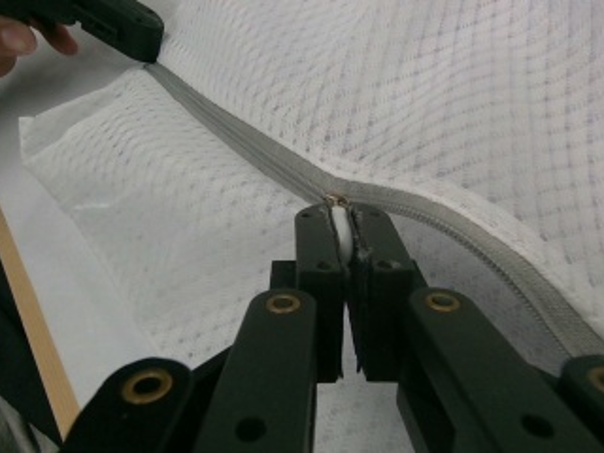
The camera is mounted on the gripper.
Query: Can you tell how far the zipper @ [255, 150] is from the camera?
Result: 17.6 cm from the camera.
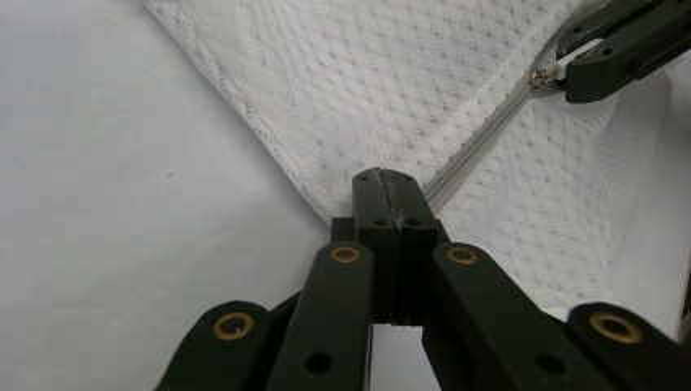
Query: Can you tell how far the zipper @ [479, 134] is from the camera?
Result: 13.7 cm from the camera.
